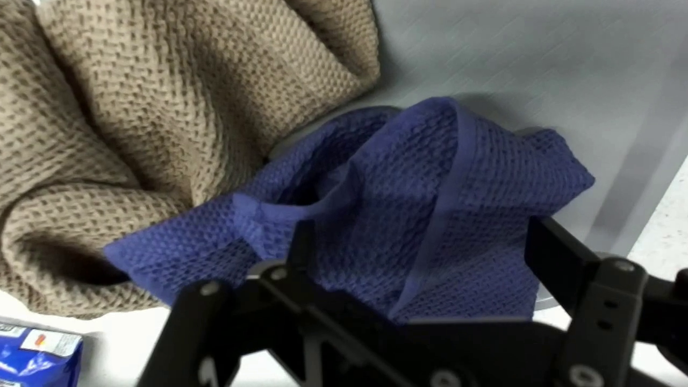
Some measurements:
I'd like the distance from the camera to the brown cloth @ column 160, row 102. (Unit: centimetres) Answer: 16.0 cm
From where the camera is, is point column 320, row 328 the more distant one compared to the blue cloth @ column 409, row 188? Answer: no
does point column 161, row 320 sit closer to the lens than point column 669, row 113 does Answer: no
